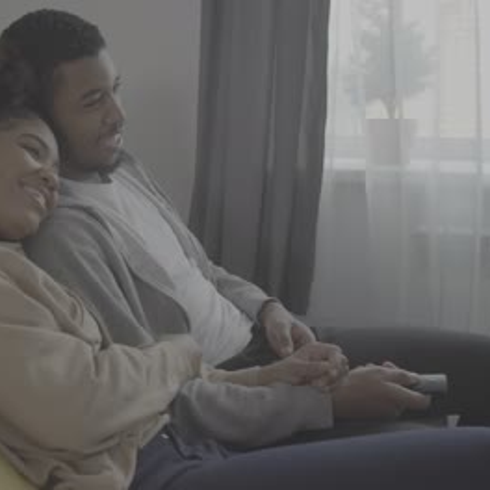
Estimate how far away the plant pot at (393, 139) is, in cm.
182.8
